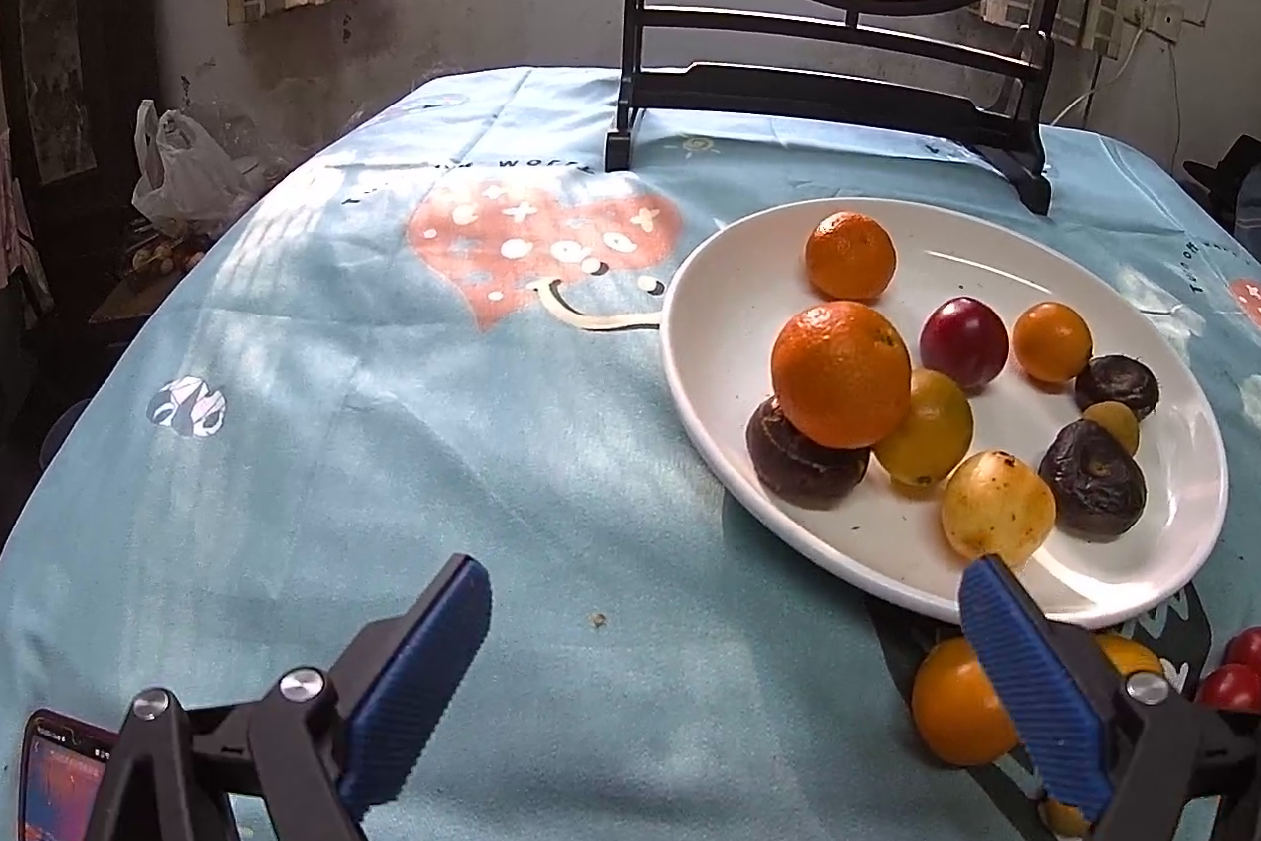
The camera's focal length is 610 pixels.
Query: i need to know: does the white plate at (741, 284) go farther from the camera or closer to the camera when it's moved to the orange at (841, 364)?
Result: closer
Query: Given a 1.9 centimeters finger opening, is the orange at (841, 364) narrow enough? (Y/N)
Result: N
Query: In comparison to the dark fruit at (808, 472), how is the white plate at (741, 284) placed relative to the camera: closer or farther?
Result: farther
